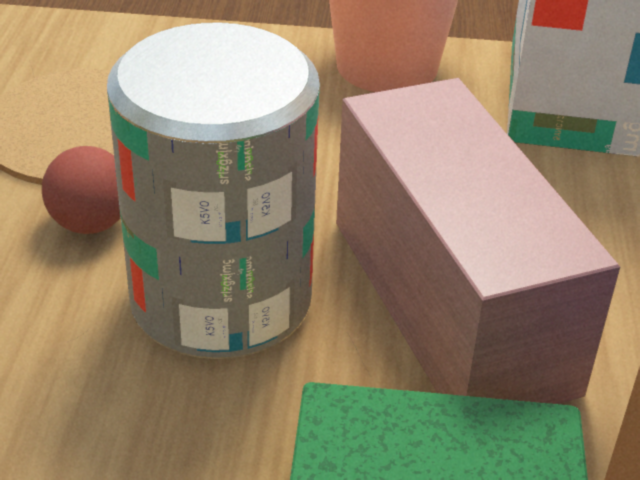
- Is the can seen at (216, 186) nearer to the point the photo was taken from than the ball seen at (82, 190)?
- yes
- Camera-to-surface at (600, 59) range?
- The camera is 20 inches from the surface at (600, 59).
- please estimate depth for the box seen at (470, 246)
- 15 inches.
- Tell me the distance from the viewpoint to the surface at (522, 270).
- 15 inches, roughly.
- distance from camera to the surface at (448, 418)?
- Close to 15 inches.
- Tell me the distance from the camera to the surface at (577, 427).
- 15 inches, roughly.
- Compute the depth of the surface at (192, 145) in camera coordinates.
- Estimated at 14 inches.
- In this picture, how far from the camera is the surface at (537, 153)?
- The camera is 22 inches from the surface at (537, 153).
